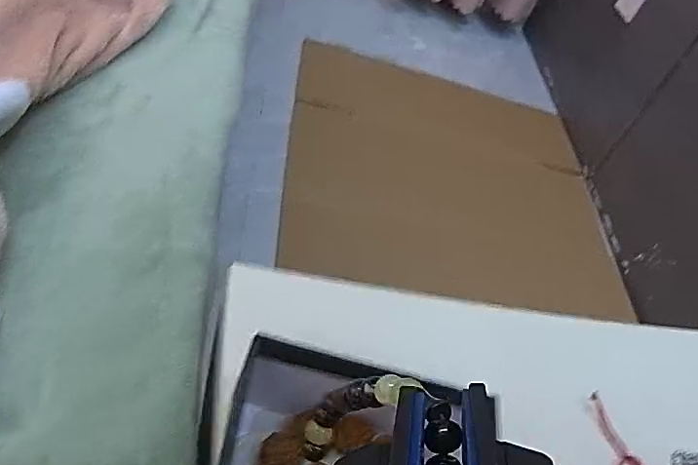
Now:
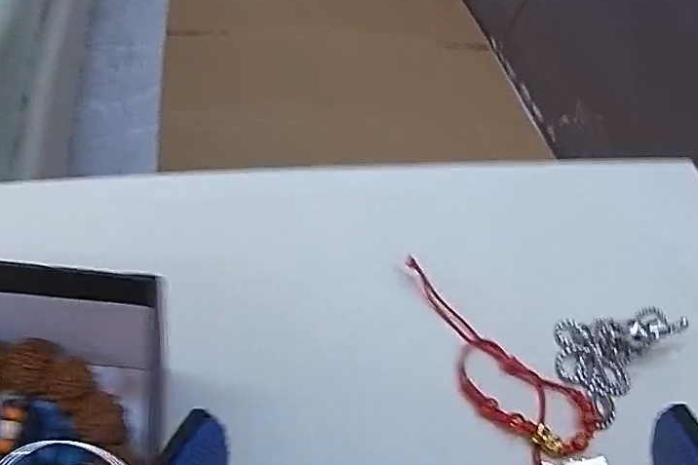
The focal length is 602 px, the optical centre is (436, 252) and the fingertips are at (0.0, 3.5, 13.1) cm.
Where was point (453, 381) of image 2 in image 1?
out of view
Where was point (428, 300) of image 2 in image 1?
[599, 424]
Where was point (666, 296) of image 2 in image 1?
out of view
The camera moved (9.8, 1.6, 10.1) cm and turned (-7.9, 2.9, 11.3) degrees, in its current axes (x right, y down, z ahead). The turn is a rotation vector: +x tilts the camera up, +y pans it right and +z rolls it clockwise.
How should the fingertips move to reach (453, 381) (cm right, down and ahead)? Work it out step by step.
In image 1: out of view, so can't triangulate
Depth ≈ 23.8 cm
Right of the camera = (x - centre x) × depth / focal length = (453 - 436) × 23.8 / 602 = 0.7 cm
Down from the camera = (y - centre y) × depth / focal length = (381 - 252) × 23.8 / 602 = 5.1 cm
From the fingertips = (right, down, depth) - fingertips = (0.7, 5.1, 23.8) - (0.0, 3.5, 13.1) = (0.7, 1.6, 10.7) cm
Between the fingers? no
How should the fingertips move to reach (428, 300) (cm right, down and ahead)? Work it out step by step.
In image 1: (599, 424)
Lens distortion: too large to triangulate
Depth ≈ 25.7 cm
Right of the camera = (x - centre x) × depth / focal length = (428 - 436) × 25.7 / 602 = -0.3 cm
Down from the camera = (y - centre y) × depth / focal length = (300 - 252) × 25.7 / 602 = 2.0 cm
From the fingertips = (right, down, depth) - fingertips = (-0.3, 2.0, 25.7) - (0.0, 3.5, 13.1) = (-0.3, -1.5, 12.6) cm
Between the fingers? no
